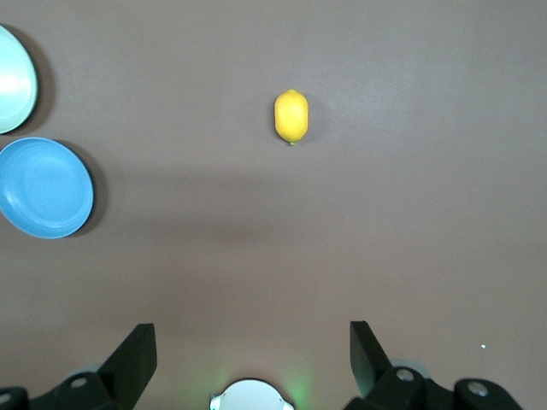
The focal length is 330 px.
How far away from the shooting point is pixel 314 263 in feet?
2.18

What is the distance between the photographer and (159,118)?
61.9cm

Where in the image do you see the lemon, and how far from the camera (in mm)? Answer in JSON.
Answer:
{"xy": [291, 115], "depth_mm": 548}

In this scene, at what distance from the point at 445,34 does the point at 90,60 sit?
0.64m

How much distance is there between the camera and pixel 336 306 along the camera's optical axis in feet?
2.23

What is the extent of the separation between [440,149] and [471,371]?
480mm

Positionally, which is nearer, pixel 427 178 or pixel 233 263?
pixel 427 178

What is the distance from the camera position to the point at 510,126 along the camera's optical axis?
0.59m

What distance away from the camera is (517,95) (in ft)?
1.89

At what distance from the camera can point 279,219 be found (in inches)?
25.51

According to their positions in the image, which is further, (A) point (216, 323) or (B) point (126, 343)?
(A) point (216, 323)

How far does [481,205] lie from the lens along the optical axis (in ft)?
2.04

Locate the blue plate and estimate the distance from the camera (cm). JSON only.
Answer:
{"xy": [43, 187], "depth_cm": 64.7}

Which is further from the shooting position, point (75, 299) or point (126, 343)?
point (75, 299)

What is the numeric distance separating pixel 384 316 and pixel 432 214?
0.755 feet

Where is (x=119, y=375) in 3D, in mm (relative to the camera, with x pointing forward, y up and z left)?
(115, -59, 55)

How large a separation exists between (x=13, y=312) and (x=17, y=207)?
25.1 cm

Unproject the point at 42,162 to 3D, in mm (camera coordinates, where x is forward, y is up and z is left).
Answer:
(637, 85, 454)

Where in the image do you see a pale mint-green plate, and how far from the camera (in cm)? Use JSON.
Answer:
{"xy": [14, 77], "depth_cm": 60.1}

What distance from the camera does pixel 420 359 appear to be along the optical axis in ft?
2.29
